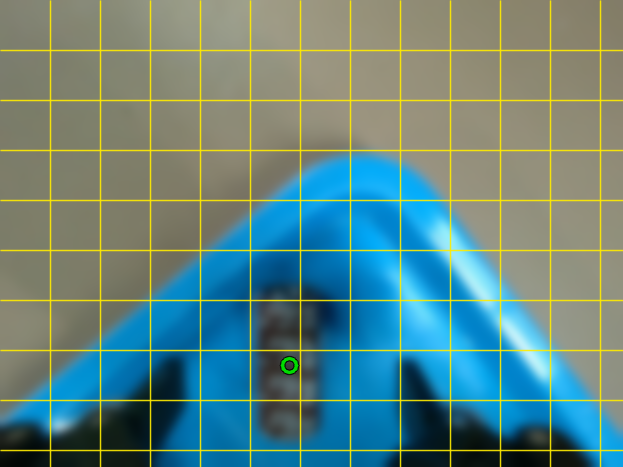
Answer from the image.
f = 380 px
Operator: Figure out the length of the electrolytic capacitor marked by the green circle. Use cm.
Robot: 6.6 centimeters
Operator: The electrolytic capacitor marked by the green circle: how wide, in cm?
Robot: 2.7 centimeters
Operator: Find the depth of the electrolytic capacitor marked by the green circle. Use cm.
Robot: 15.3 centimeters
